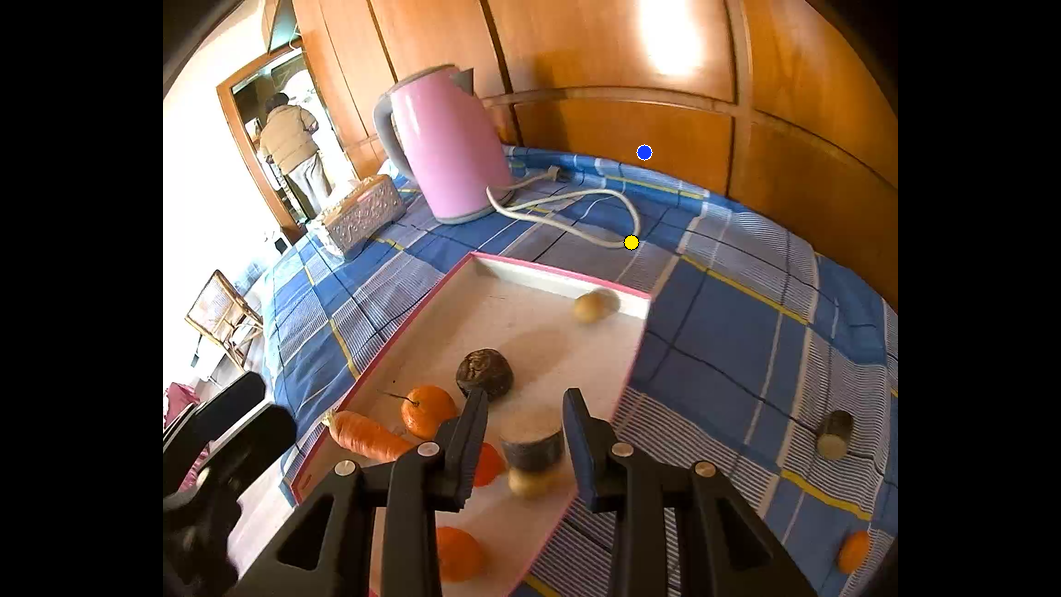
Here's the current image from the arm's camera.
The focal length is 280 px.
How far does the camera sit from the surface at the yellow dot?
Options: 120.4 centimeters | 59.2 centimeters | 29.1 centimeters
29.1 centimeters
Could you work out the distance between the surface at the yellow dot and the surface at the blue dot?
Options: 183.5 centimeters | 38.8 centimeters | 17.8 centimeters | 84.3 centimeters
17.8 centimeters
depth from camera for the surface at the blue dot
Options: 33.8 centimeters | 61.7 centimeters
33.8 centimeters
